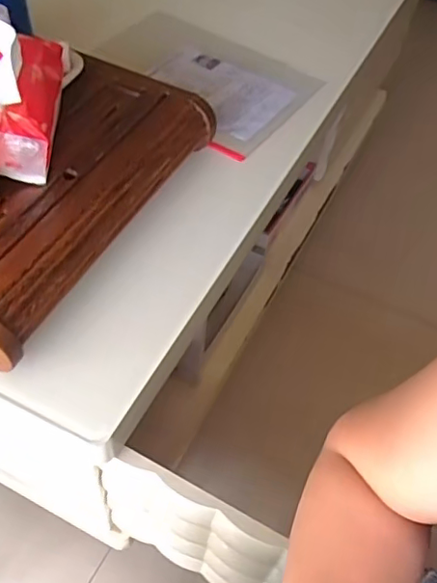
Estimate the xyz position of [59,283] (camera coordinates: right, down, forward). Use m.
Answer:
(-0.153, -0.006, 0.542)

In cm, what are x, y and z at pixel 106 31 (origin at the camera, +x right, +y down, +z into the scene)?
(-29.4, -67.1, 153.5)

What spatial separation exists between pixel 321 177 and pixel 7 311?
88.6 cm

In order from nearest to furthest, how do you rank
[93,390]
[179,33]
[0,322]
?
[0,322] → [93,390] → [179,33]

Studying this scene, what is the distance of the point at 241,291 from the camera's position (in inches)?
40.48

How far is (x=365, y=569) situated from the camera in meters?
0.28

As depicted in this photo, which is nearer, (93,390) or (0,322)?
(0,322)

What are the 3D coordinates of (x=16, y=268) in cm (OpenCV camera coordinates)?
(-18.7, -2.0, 52.5)

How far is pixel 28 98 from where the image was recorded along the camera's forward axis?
54.7cm

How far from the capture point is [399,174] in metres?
1.57

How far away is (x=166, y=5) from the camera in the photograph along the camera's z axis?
1.42 metres

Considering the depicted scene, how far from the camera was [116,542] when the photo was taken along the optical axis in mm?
788

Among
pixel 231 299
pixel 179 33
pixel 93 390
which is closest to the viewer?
pixel 93 390

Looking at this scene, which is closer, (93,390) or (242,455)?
(93,390)

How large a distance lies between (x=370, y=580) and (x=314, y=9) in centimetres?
137.0

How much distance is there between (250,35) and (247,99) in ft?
2.31

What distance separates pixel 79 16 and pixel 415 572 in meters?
1.55

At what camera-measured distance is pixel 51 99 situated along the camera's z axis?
605 mm

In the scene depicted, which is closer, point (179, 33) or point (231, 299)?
point (179, 33)

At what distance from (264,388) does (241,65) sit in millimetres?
526

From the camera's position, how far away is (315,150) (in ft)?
3.97

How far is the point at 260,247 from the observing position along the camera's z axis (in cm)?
109.5

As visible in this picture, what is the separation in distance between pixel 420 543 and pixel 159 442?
1.880 ft
